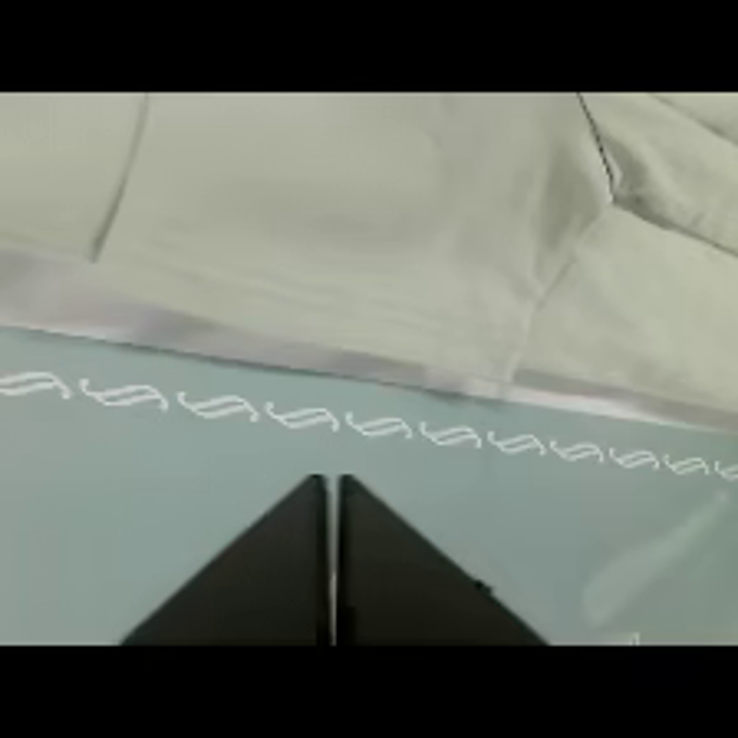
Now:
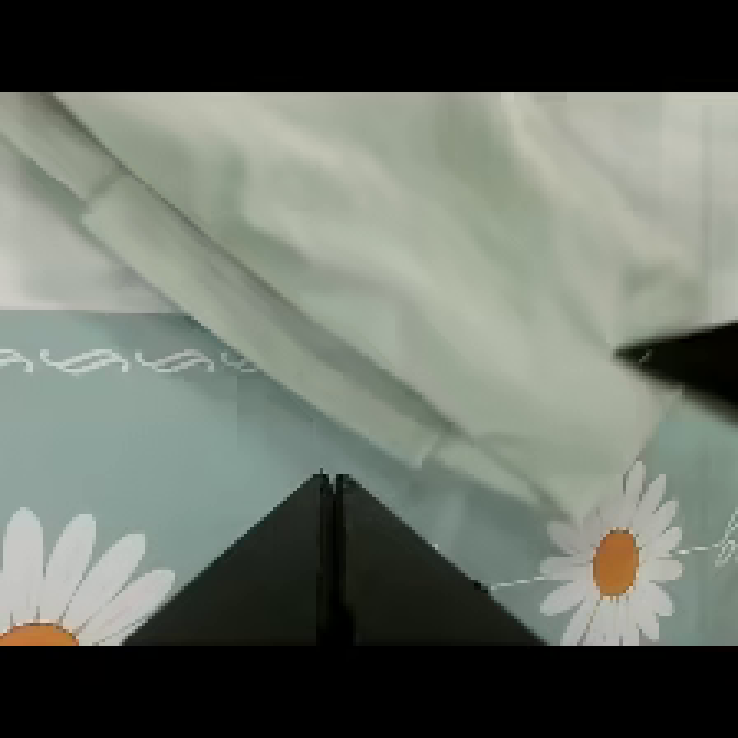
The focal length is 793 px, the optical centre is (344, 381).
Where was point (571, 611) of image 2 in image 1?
out of view
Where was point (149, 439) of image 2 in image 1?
[417, 505]
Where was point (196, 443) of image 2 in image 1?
[453, 513]
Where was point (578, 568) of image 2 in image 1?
out of view
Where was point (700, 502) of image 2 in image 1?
out of view
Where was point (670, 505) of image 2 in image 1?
out of view
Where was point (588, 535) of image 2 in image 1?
out of view
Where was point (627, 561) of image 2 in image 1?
out of view
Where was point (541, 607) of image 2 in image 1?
out of view
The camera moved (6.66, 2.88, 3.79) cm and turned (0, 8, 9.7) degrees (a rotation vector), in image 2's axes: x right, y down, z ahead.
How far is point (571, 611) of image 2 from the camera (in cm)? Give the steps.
Same point in image 1: out of view, so can't triangulate
Estimated depth ≈ 42.0 cm
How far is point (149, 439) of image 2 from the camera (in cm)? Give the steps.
Same point in image 1: (417, 505)
Lens distortion: small
Corrected for the turn = (417, 505) rotated by (0, -8, -9.7) degrees = (326, 500)
Parallax in x = 326 - 149 = 177 px
Pixels from centre = 326 - 344 = -18 px
Depth = (focal length * move right - pixels from centre * move ahead) / parallax = (793 * 6.66 - (-18) * 3.79) / 177 = (5281.38 - (-68.22)) / 177 = 5349.6 / 177 = 30.2 cm
